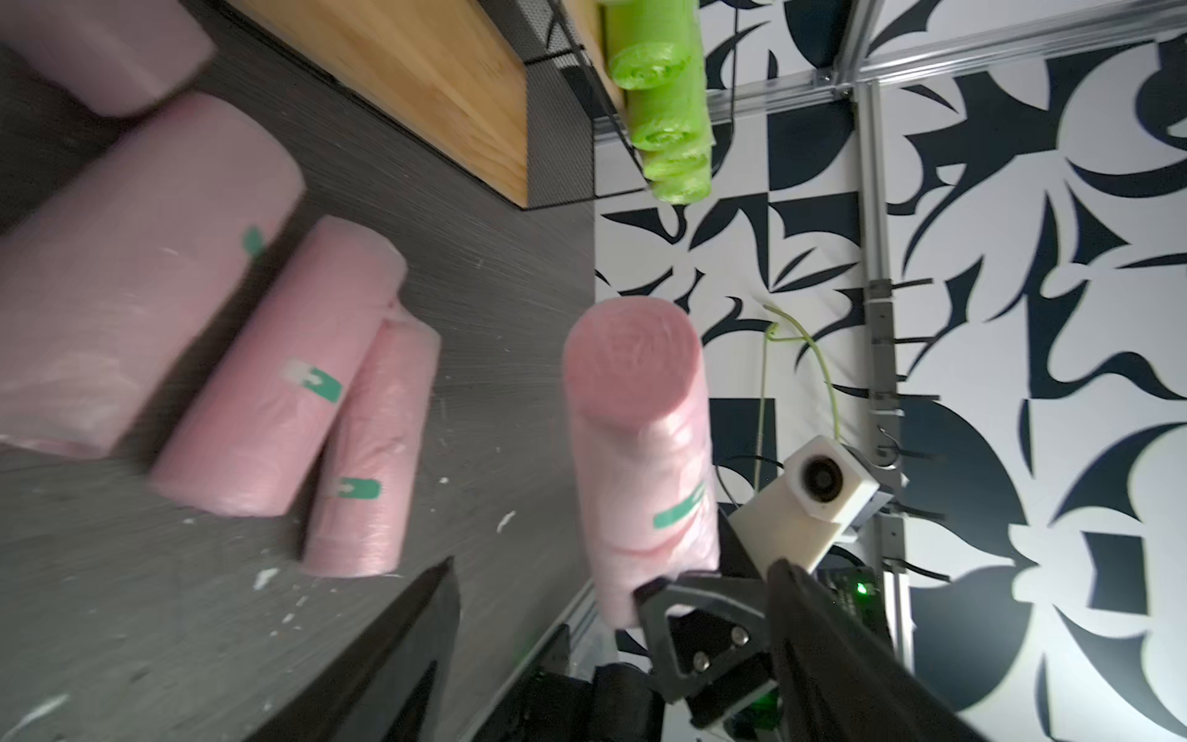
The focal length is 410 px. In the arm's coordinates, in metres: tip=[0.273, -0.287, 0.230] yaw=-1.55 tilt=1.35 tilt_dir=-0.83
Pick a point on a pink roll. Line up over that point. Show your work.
Pink roll: at (653, 521)
Going straight down, the gripper lands at: (61, 543)
Error right in the image ≈ 0.051 m
Error up in the image ≈ 0.008 m
Image right, in the arm's axes = (cos(yaw), sin(yaw)) = (cos(-1.55), sin(-1.55)) = (0.021, -1.000)
Image up, in the arm's axes = (-sin(yaw), cos(yaw)) = (1.000, 0.021)
Move = error right · image right + error up · image up = 0.051 · (0.021, -1.000) + 0.008 · (1.000, 0.021) = (0.009, -0.051) m
Goal = tip + move = (0.273, -0.287) + (0.009, -0.051) = (0.282, -0.338) m
Distance to move = √(0.009² + (-0.051)²) = 0.052 m
Lined up already (within 0.02 m)? 0.052 ≥ 0.02, so no
